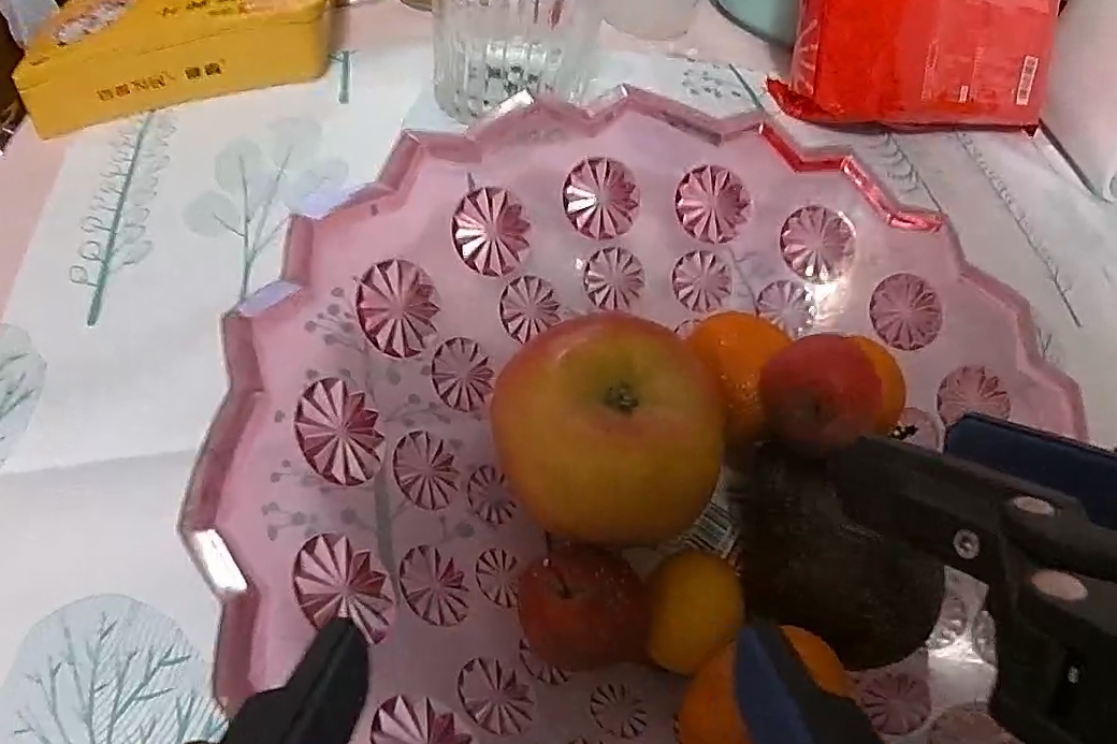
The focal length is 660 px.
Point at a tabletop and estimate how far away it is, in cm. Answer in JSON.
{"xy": [43, 335], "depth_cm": 21.6}
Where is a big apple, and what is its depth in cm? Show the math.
Location: (606, 426)
Endpoints: (600, 312), (614, 547)
Size in the image = sqrt((614 - 600)^2 + (547 - 312)^2) = 235 px
Real size: about 6.2 cm
Distance from the camera = focal length * real size / size in the image = 660 * 6.2 / 235 = 17.4 cm
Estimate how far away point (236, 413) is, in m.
0.14
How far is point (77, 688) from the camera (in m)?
0.17
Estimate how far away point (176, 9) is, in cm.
25.1
